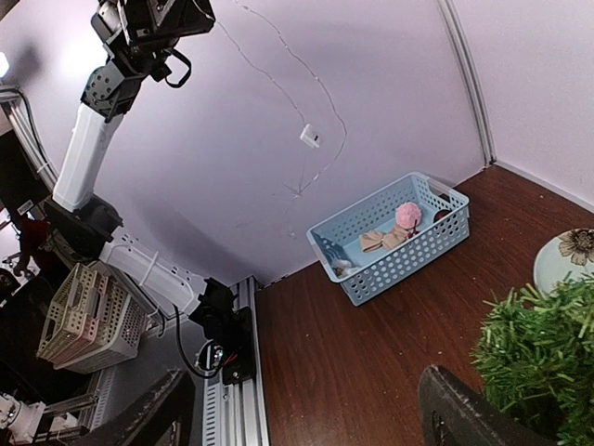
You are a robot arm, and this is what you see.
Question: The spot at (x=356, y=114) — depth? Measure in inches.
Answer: That's 26.4 in.

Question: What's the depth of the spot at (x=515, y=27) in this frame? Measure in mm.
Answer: 438 mm from the camera.

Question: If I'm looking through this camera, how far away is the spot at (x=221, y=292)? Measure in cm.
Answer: 56.1 cm, roughly.

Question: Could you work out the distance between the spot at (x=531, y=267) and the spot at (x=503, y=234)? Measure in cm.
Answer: approx 10.3 cm

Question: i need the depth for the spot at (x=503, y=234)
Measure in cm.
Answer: Approximately 51.8 cm.

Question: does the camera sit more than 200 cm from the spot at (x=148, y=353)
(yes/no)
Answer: No.

